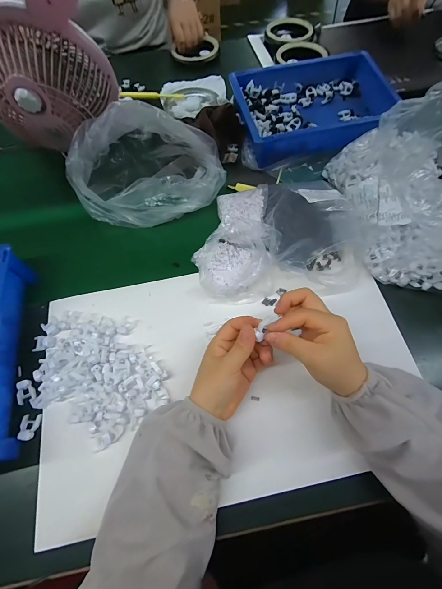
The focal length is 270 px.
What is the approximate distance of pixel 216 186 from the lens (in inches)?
18.31

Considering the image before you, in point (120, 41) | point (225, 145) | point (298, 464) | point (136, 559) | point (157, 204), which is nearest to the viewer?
point (136, 559)

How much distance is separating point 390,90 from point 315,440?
0.652m

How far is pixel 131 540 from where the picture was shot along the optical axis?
0.238m

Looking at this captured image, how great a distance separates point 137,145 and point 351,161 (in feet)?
1.345

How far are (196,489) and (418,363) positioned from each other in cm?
32.8

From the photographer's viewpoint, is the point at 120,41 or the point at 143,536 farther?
the point at 120,41

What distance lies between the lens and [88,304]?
0.412 m

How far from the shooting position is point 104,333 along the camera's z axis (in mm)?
382

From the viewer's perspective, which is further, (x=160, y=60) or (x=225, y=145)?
(x=160, y=60)

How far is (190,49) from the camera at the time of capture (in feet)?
2.259

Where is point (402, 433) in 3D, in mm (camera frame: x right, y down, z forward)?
(177, 135, 259)

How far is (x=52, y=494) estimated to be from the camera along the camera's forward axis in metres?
0.326

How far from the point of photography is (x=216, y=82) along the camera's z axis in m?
0.651

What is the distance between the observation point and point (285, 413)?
347 millimetres

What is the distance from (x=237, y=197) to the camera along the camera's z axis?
46.4 cm

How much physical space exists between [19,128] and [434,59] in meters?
0.966

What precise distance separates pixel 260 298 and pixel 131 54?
845mm

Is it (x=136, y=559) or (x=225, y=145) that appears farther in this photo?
(x=225, y=145)

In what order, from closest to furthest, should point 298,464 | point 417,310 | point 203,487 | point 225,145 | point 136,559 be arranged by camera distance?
point 136,559 → point 203,487 → point 298,464 → point 417,310 → point 225,145

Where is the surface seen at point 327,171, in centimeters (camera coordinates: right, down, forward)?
(19.8, -22.8, 49.2)

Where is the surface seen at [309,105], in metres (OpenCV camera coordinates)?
(0.194, -0.415, 0.582)

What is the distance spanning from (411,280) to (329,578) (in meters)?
0.436
